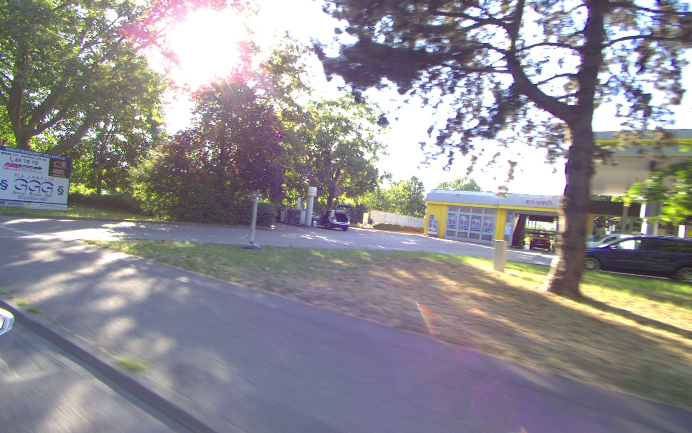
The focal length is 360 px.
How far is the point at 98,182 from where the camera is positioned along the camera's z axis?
29.7 metres

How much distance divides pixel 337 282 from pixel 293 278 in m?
0.91

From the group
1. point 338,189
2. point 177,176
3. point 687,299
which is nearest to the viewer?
point 687,299

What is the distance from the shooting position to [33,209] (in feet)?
59.7

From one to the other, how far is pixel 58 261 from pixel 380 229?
1230 inches

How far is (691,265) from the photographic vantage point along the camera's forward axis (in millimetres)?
11640

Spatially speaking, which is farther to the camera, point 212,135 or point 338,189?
point 338,189

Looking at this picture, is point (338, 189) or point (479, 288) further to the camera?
point (338, 189)

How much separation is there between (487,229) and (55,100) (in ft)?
106

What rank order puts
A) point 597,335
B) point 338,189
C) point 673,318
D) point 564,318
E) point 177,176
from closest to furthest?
point 597,335
point 564,318
point 673,318
point 177,176
point 338,189

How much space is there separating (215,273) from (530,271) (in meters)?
8.94

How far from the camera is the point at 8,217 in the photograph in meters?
14.9

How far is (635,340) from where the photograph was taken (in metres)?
5.32

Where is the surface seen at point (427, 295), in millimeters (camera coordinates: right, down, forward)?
(1598, 1325, 7073)

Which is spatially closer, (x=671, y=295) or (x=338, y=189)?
(x=671, y=295)

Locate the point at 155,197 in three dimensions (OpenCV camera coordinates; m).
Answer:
(-10.01, -1.44, 18.56)

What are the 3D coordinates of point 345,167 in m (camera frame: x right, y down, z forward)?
(-0.20, -5.63, 35.59)

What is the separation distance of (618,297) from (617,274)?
191 inches

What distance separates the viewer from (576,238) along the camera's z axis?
767cm

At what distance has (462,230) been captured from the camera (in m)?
31.5

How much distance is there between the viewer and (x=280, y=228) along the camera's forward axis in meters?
25.6

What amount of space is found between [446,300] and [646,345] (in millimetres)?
2953

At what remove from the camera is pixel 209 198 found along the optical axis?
61.6 feet
